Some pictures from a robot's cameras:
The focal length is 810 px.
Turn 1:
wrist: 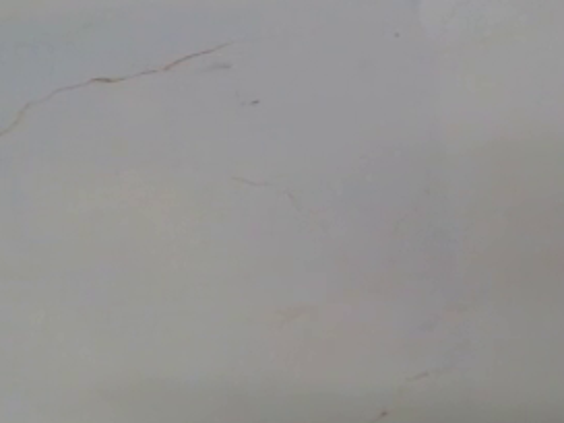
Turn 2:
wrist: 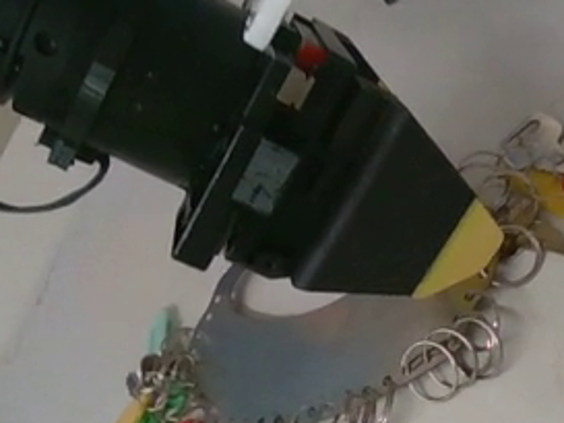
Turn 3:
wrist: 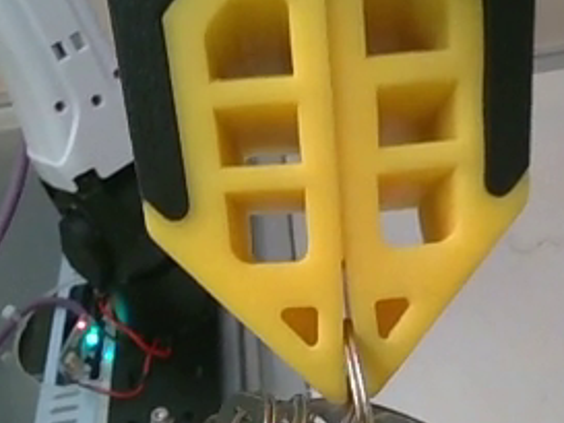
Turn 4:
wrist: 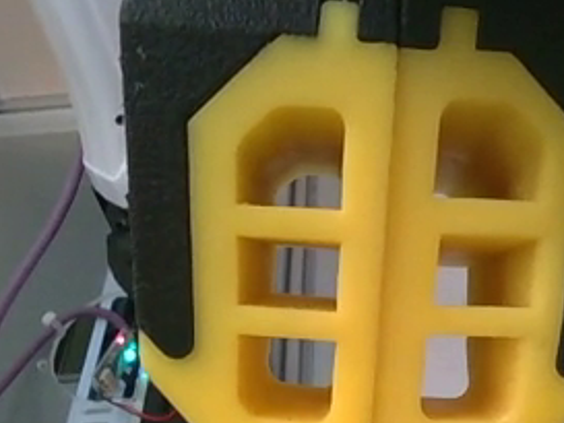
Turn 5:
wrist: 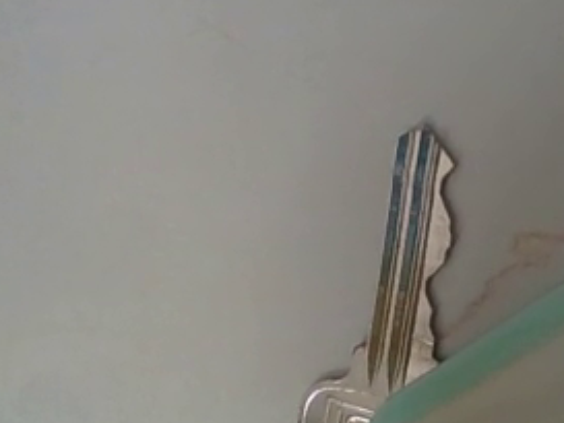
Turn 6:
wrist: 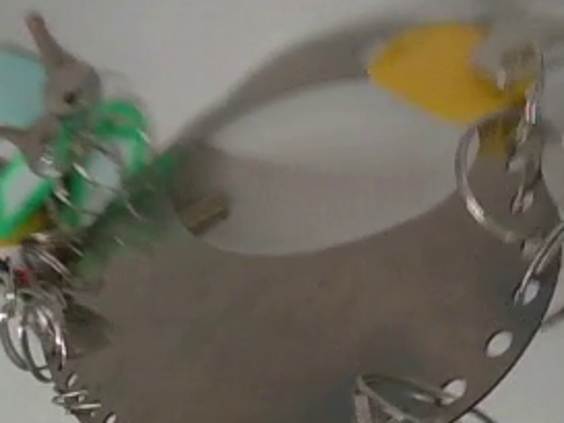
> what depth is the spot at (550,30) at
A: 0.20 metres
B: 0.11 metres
A
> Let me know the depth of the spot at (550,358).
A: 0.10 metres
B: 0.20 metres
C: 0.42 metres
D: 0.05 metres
B
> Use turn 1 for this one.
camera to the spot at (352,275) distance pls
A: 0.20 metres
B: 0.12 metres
A
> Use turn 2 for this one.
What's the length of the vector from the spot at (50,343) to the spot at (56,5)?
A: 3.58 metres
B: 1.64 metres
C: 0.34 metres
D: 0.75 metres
C
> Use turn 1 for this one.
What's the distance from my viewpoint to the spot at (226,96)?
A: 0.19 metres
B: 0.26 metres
B
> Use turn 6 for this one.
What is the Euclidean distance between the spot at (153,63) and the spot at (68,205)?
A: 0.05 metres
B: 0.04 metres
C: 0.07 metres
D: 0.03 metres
A
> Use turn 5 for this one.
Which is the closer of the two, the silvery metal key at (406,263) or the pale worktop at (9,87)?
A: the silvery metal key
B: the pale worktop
A
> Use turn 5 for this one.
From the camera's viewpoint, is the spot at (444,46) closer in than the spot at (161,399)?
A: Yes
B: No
A
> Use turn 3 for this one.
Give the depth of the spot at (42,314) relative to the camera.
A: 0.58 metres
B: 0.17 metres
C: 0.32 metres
A
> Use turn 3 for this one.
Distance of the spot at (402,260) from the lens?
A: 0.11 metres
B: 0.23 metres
A
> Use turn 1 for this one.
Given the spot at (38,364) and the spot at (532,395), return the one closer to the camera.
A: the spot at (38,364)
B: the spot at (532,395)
B
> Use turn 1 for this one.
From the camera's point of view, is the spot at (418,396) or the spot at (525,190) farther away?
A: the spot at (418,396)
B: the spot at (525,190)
B
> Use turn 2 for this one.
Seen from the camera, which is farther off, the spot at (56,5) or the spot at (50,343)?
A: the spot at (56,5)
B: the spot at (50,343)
B
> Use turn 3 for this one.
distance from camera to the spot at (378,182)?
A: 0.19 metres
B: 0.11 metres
B
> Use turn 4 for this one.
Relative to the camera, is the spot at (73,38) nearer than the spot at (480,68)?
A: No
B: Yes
A
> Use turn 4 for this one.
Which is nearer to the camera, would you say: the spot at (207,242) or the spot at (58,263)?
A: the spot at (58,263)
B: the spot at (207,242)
B
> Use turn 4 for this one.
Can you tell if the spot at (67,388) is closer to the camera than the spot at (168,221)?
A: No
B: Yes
A
